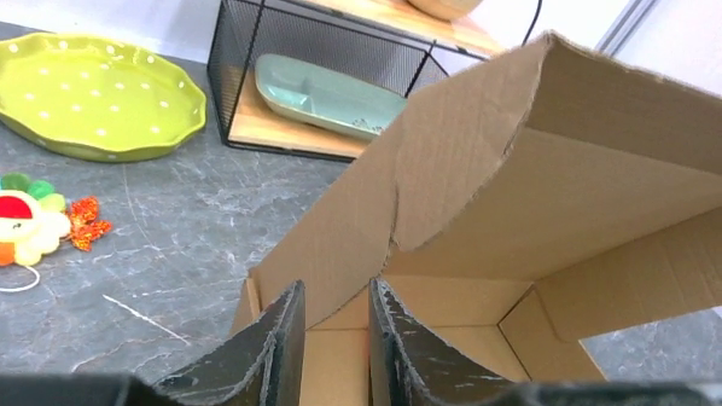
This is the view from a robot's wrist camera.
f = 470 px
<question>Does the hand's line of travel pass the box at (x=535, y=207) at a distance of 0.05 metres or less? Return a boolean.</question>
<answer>False</answer>
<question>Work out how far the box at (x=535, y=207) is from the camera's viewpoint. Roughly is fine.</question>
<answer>Approximately 0.24 metres</answer>
